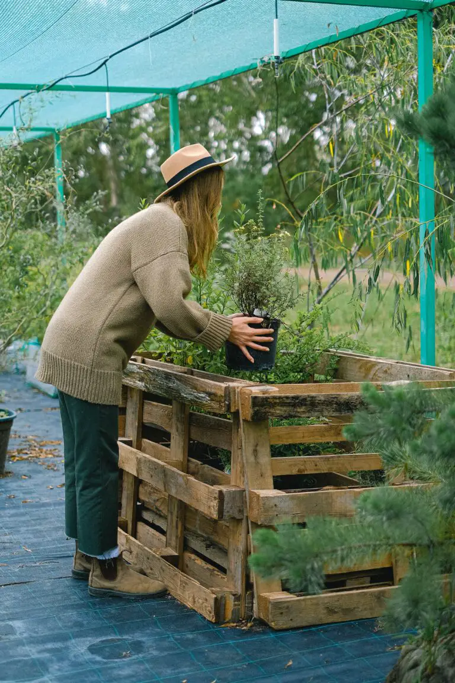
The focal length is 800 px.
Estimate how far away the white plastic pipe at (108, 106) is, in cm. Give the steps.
Opposite edges: (107, 91), (108, 121)
True size ~ 19.2 cm
Size in the image = sqrt((108 - 107)**2 + (121 - 91)**2) = 30 px
Distance = focal length * true size / size in the image = 800 * 19.2 / 30 = 512.0 cm
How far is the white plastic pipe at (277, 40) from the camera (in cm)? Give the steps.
Opposite edges: (275, 18), (276, 58)
True size ~ 17.5 cm
Size in the image = sqrt((276 - 275)**2 + (58 - 18)**2) = 40 px
Distance = focal length * true size / size in the image = 800 * 17.5 / 40 = 350.0 cm
